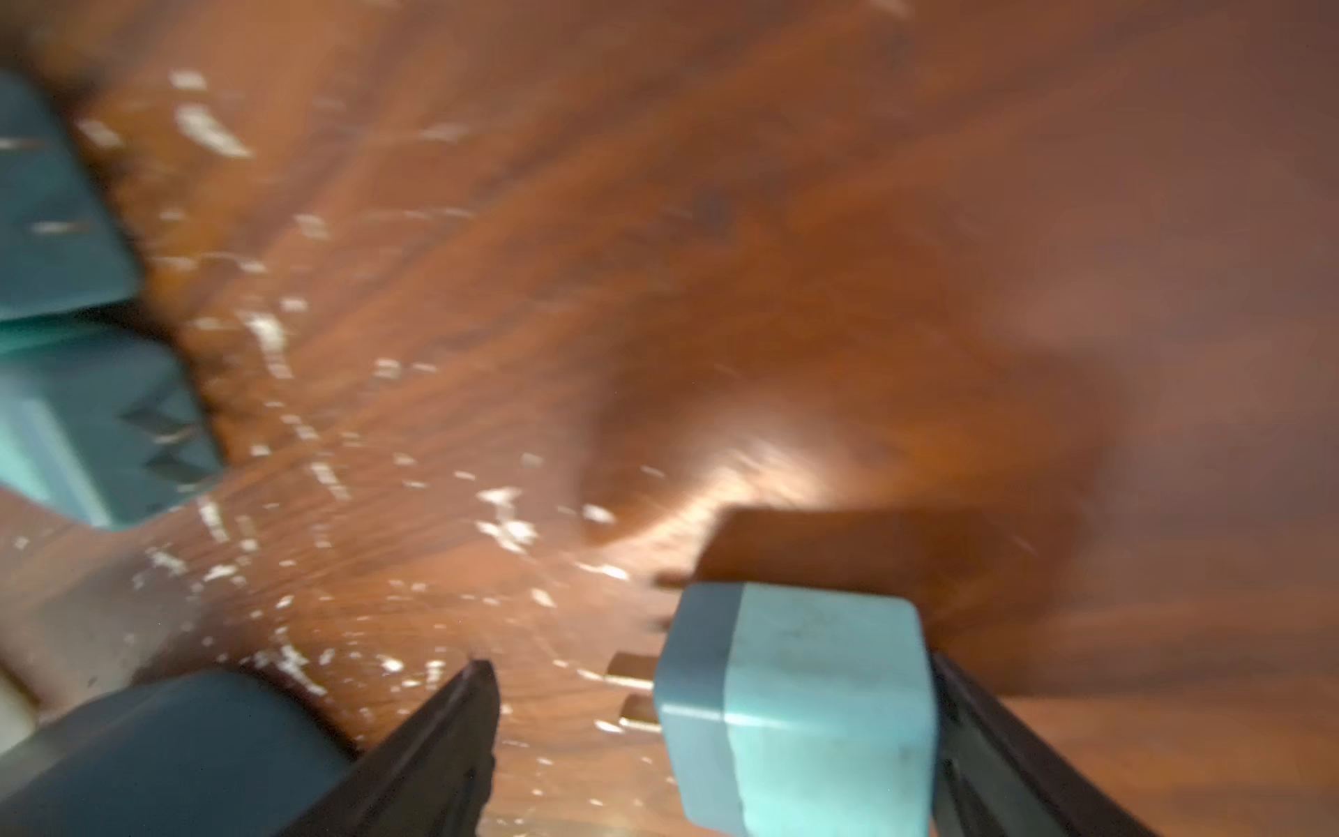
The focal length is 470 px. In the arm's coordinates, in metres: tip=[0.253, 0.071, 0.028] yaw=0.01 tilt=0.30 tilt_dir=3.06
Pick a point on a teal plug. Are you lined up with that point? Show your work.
Teal plug: at (792, 707)
Going straight down, the gripper lands at: (687, 689)
Gap right in the image ≈ 0.020 m
Gap up in the image ≈ 0.016 m (measured in the arm's xy plane; from this camera angle, the point appears below the landing spot)
Image right, in the arm's axes = (cos(yaw), sin(yaw)) = (cos(0.01), sin(0.01)) = (1.000, 0.010)
Image up, in the arm's axes = (-sin(yaw), cos(yaw)) = (-0.010, 1.000)
Move = gap right × image right + gap up × image up = 0.020 × (1.000, 0.010) + 0.016 × (-0.010, 1.000) = (0.020, 0.016) m
Goal = tip + move = (0.253, 0.071) + (0.020, 0.016) = (0.273, 0.087) m
Distance to move = √(0.020² + 0.016²) = 0.026 m
Lined up (within 0.02 m)? 0.026 ≥ 0.02, so no
